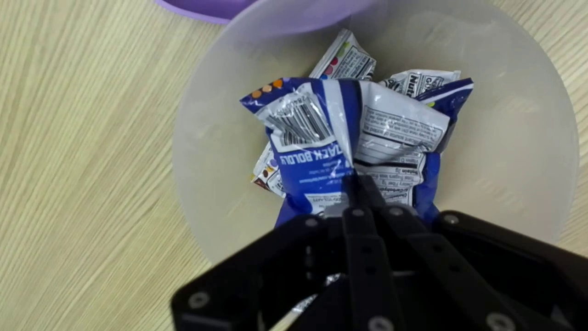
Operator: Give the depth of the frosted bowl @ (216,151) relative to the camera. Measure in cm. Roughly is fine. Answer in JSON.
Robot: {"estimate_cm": 21}
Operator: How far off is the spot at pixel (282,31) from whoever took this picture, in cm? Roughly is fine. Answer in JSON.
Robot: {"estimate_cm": 19}
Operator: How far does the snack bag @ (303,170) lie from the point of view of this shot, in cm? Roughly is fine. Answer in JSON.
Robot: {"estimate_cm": 18}
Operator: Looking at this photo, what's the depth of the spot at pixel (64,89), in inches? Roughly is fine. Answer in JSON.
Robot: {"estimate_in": 11}
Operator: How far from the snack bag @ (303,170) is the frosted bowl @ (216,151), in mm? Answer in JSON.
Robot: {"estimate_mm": 61}
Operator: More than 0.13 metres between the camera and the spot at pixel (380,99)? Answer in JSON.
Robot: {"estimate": true}
